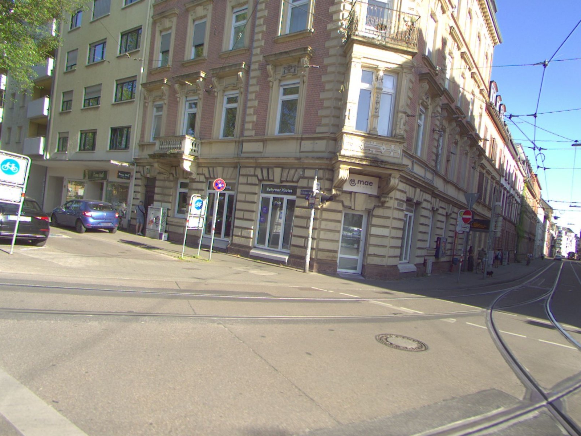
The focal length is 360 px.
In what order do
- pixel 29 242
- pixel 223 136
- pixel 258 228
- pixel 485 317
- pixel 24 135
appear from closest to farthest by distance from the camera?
pixel 485 317
pixel 29 242
pixel 258 228
pixel 223 136
pixel 24 135

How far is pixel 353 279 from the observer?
477 inches

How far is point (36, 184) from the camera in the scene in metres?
32.6

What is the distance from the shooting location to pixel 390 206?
13.1 metres

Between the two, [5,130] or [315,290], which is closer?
[315,290]

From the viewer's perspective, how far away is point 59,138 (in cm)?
2681

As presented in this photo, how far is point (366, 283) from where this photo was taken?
37.9 feet

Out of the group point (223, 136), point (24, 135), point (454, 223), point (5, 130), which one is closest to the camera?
point (223, 136)

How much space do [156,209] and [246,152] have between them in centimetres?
607

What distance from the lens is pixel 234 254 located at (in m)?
15.1

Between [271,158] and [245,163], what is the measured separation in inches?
60.9

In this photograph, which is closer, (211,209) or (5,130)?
(211,209)

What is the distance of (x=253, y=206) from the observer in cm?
1467

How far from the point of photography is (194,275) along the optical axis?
30.2ft

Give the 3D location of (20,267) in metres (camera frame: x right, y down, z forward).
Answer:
(-5.25, 0.94, 7.33)

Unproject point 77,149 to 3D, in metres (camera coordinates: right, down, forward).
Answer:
(-13.98, -4.30, 24.76)

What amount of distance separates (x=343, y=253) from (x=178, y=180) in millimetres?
9434

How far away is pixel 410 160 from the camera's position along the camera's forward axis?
13.9m

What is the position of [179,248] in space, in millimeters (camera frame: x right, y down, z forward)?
(-4679, 1245, 15572)

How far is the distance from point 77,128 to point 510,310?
87.7ft

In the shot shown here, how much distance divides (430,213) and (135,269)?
1314cm

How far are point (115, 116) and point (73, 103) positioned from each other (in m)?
5.84

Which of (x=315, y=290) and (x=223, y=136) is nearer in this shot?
(x=315, y=290)
